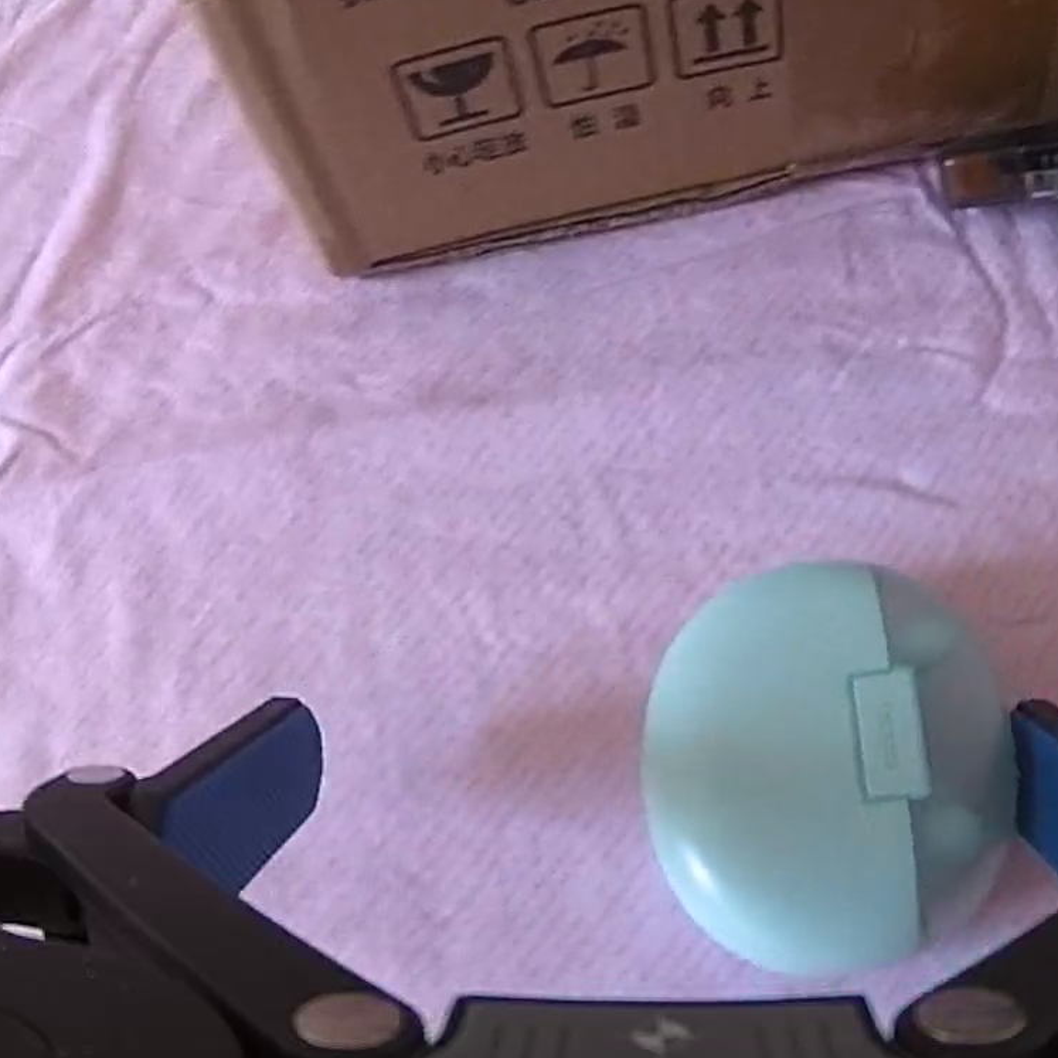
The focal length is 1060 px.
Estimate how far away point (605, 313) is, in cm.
19.9
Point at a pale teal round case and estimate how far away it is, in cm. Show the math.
Position in the image: (825, 758)
Edges: (643, 768), (1014, 768)
Span in pixels = 1014 - 643 = 371 px
Actual span: about 4.8 cm
Distance from the camera = focal length * actual span / span in pixels = 1060 * 4.8 / 371 = 13.7 cm
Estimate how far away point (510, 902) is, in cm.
14.8
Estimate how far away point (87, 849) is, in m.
0.075
